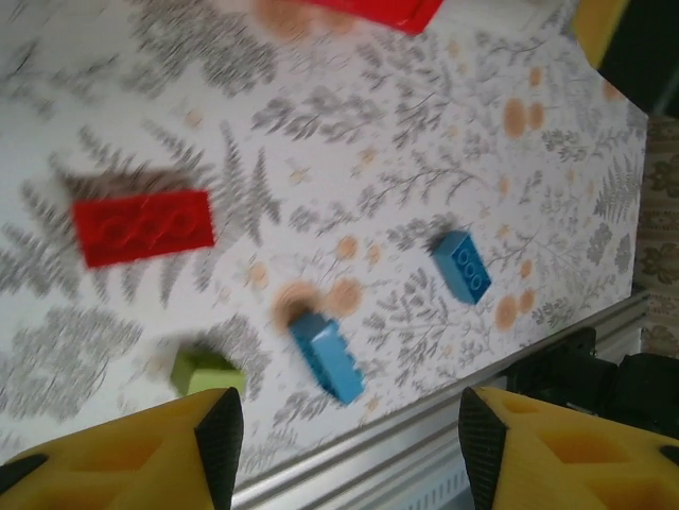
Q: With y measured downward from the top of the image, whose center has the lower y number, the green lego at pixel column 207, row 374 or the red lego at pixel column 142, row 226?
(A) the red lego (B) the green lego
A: A
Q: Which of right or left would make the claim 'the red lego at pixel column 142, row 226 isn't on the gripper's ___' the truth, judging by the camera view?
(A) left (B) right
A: B
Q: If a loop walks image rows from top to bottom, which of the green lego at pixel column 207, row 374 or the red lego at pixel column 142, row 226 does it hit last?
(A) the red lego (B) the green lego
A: B
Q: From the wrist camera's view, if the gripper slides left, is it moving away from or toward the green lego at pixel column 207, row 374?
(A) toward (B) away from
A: A
